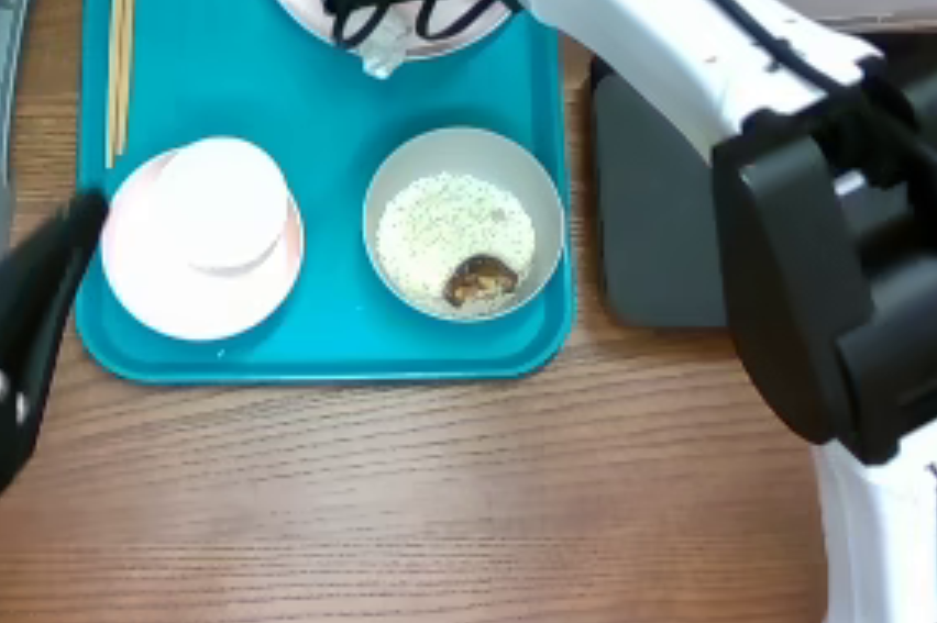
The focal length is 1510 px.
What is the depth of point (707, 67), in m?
0.556
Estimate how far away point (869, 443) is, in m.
0.538
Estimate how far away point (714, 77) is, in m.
0.551
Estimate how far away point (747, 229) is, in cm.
52.0
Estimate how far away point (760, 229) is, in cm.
51.0
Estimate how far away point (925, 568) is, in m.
0.601
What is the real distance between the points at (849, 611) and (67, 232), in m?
0.429
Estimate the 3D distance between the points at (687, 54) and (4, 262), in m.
0.287
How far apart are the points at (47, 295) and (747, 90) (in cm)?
26.5
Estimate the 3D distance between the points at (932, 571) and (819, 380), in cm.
14.4
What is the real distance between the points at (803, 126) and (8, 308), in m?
0.289
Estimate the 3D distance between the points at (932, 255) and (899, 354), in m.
0.039
